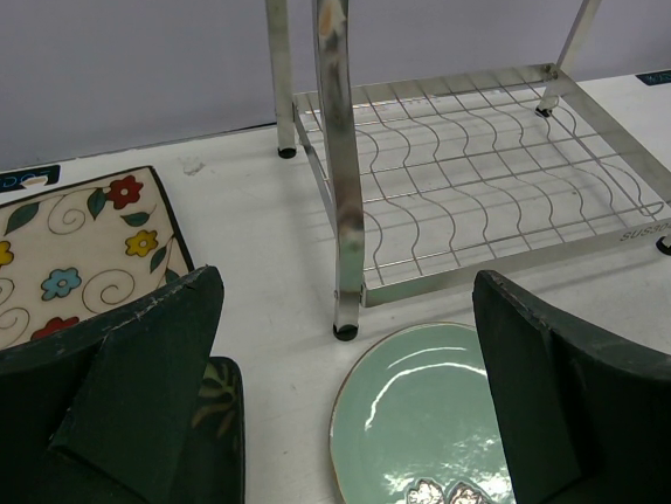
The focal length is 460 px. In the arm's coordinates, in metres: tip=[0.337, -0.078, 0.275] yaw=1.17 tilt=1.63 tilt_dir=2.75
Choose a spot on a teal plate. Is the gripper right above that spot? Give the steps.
Teal plate: at (413, 430)
Going straight down, the gripper lands at: (332, 485)
Gap right in the image ~ 0.062 m
Gap up in the image ~ 0.043 m
Image right, in the arm's axes = (cos(yaw), sin(yaw)) = (cos(1.17), sin(1.17)) = (0.390, 0.921)
Image up, in the arm's axes = (-sin(yaw), cos(yaw)) = (-0.921, 0.390)
Move = gap right * image right + gap up * image up = 0.062 * (0.390, 0.921) + 0.043 * (-0.921, 0.390) = (-0.015, 0.074) m
Goal = tip + move = (0.337, -0.078) + (-0.015, 0.074) = (0.322, -0.004) m
Length of the move = sqrt((-0.015)**2 + 0.074**2) = 0.076 m
Lined up (within 0.02 m)? 0.076 >= 0.02, so no
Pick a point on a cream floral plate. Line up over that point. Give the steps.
Cream floral plate: at (85, 247)
Going straight down, the gripper lands at: (332, 485)
Gap right in the image ~ -0.263 m
Gap up in the image ~ 0.208 m
Image right, in the arm's axes = (cos(yaw), sin(yaw)) = (cos(1.17), sin(1.17)) = (0.390, 0.921)
Image up, in the arm's axes = (-sin(yaw), cos(yaw)) = (-0.921, 0.390)
Move = gap right * image right + gap up * image up = -0.263 * (0.390, 0.921) + 0.208 * (-0.921, 0.390) = (-0.294, -0.161) m
Goal = tip + move = (0.337, -0.078) + (-0.294, -0.161) = (0.043, -0.239) m
Length of the move = sqrt((-0.294)**2 + (-0.161)**2) = 0.335 m
Lined up already (within 0.02 m)? 0.335 >= 0.02, so no
